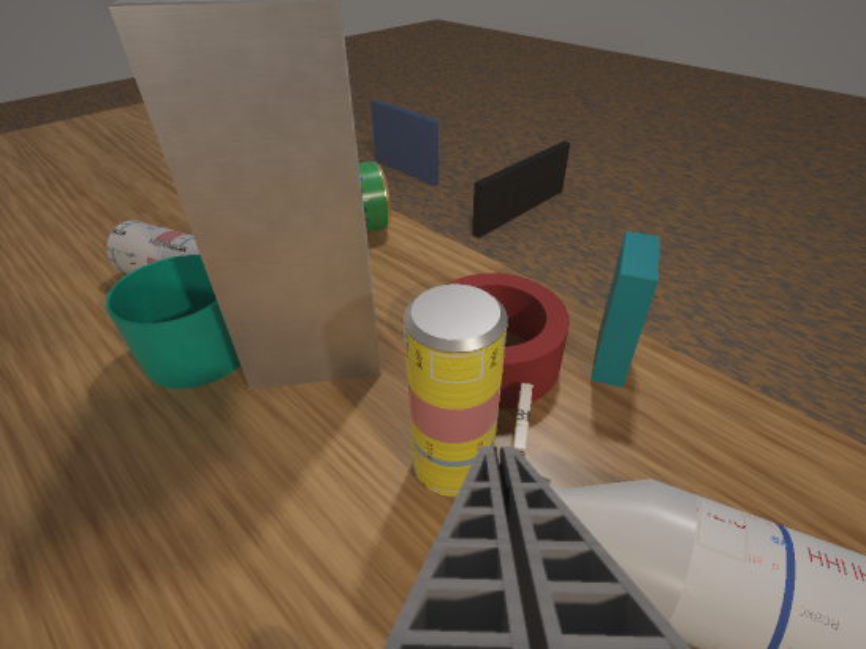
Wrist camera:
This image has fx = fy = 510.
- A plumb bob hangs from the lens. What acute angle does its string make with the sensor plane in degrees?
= 40
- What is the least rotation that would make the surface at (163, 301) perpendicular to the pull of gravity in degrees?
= 88
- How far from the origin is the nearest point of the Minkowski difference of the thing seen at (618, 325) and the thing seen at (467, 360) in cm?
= 10.9
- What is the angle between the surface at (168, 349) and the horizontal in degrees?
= 89
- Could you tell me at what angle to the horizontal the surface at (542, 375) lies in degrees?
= 90
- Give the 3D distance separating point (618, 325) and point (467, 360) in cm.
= 16.5
